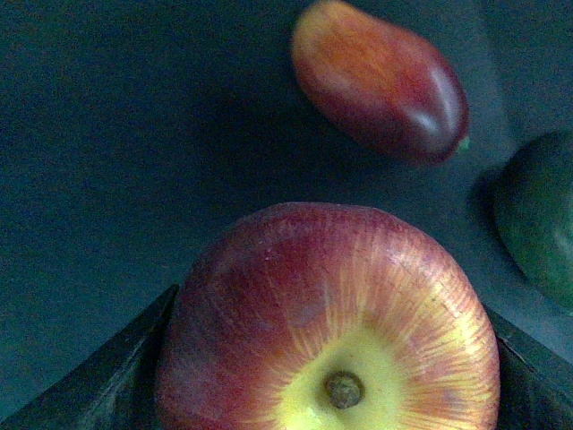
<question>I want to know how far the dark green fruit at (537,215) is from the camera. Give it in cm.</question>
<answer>17.6 cm, roughly.</answer>
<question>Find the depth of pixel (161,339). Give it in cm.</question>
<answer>About 7.8 cm.</answer>
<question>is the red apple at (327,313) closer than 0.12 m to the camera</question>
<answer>yes</answer>
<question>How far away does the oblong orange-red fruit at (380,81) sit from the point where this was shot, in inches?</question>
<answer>Roughly 7.0 in from the viewpoint.</answer>
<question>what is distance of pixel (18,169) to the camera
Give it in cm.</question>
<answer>22.7 cm, roughly.</answer>
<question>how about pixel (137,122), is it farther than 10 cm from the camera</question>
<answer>yes</answer>
